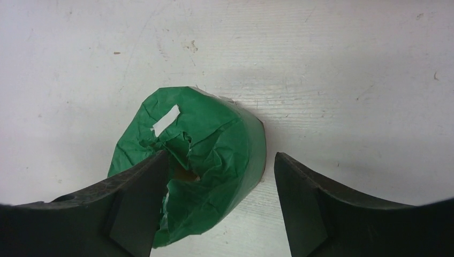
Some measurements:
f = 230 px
- Which way, and how far, should the hand shift sideways to be centered on the green roll? Use a full sentence.
- The side offset from the fingertips to the green roll works out to 0.8 inches left.
- Along the direction of approach, how far does the green roll lie ahead of the tips? Use a full sentence.
- The green roll lies ahead of the gripper tips, along the gripper axis, by 0.9 inches.
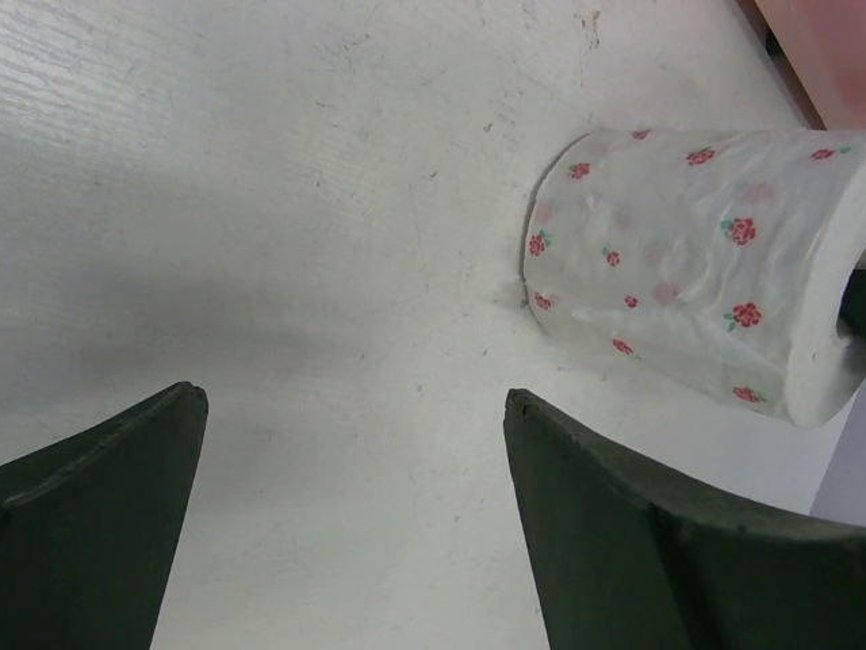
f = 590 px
- Which way, and how far, should the hand shift sideways to be centered on the roll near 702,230? Use a full sentence.
- The side offset from the fingertips to the roll works out to 4.7 inches right.
- Along the direction of approach, how far does the roll lie ahead of the tips? Use a full sentence.
- The roll lies ahead of the gripper tips, along the gripper axis, by 3.0 inches.
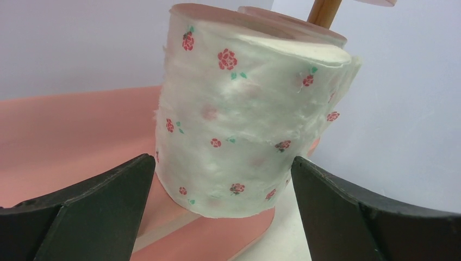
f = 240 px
- Which way, and how far, should the hand shift sideways to be centered on the roll near 251,72? Use a full sentence.
- The side offset from the fingertips to the roll near 251,72 works out to 0.6 inches right.
